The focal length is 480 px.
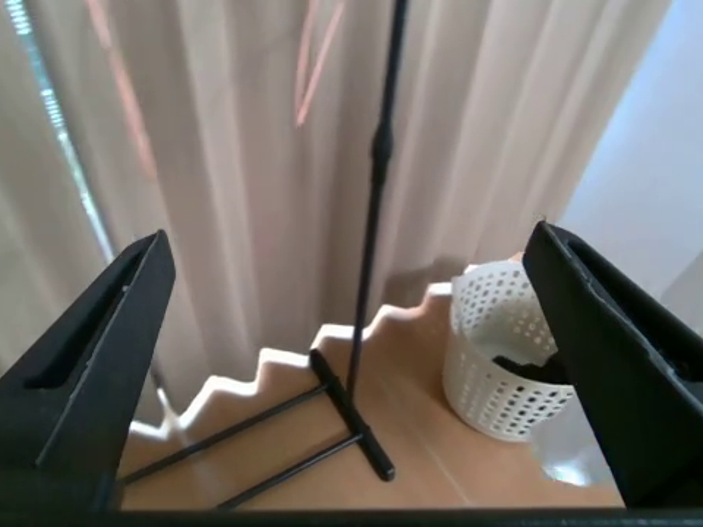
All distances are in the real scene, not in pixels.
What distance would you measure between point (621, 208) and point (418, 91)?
0.879 m

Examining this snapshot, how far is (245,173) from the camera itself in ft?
3.007

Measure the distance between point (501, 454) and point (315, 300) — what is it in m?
0.618

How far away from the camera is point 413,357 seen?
1437 mm

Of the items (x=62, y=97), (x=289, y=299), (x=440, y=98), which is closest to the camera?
(x=62, y=97)

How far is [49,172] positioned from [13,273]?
0.727 feet

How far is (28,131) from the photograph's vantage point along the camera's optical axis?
0.613 meters

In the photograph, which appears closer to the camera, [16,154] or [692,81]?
[16,154]

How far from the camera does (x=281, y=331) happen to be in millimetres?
1307

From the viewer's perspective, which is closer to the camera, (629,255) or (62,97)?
(62,97)

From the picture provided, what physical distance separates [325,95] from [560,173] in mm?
941

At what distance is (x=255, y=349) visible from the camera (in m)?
1.258

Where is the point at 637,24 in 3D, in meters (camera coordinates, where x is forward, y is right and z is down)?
(1.215, 0.695, -0.585)

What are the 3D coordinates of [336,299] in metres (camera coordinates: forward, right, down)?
(1.376, -0.047, 0.102)

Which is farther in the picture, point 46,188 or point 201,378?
point 201,378

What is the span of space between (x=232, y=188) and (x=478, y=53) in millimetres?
556

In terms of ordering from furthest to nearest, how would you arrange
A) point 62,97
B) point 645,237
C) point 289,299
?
point 645,237 → point 289,299 → point 62,97

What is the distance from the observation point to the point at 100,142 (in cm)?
66.4

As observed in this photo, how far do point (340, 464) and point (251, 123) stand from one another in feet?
2.754

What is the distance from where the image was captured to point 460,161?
1203mm

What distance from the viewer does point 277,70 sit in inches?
30.69

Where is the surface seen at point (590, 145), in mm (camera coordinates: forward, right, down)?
(1471, 706, -351)

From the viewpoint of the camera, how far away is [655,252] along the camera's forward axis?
145.5cm
